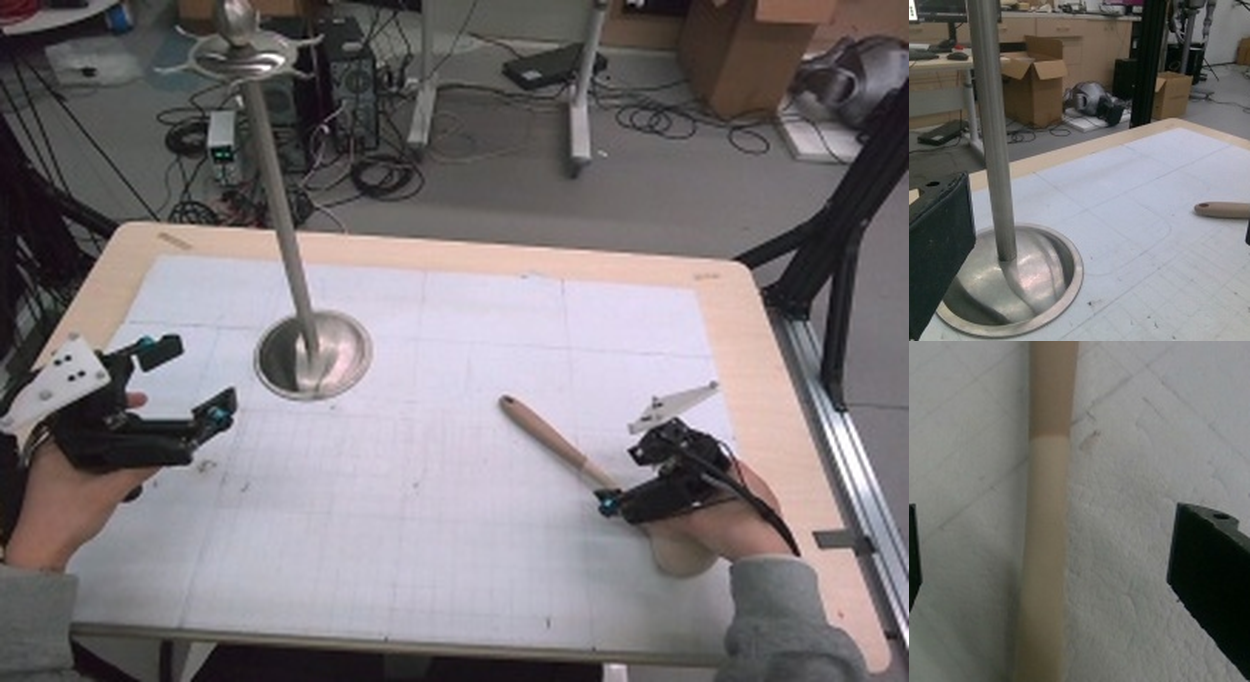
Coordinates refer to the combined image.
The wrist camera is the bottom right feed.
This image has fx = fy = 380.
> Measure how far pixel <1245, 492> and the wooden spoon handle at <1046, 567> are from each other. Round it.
0.08 m
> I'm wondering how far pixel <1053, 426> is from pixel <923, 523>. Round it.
0.06 m
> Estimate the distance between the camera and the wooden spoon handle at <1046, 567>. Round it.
0.13 m
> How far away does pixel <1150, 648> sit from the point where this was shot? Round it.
0.13 m
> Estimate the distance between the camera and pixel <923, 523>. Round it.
0.13 m
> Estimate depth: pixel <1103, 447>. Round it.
0.15 m
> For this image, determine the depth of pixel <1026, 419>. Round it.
0.15 m
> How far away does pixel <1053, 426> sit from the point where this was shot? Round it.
0.14 m
